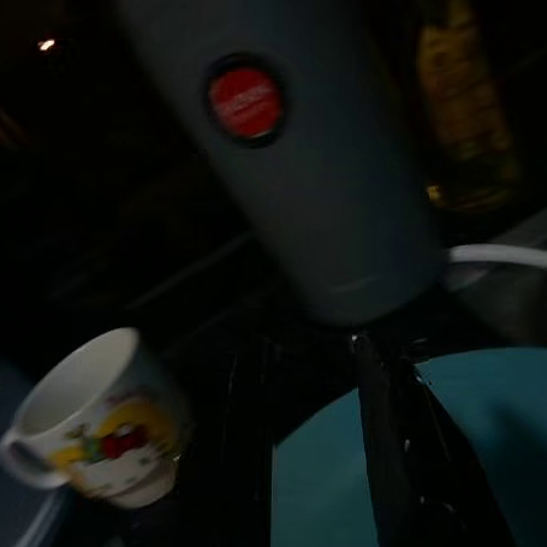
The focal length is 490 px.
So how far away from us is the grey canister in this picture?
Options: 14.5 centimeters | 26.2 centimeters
26.2 centimeters
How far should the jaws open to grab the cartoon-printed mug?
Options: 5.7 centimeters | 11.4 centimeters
11.4 centimeters
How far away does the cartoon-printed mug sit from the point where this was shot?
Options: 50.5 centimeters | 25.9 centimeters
25.9 centimeters
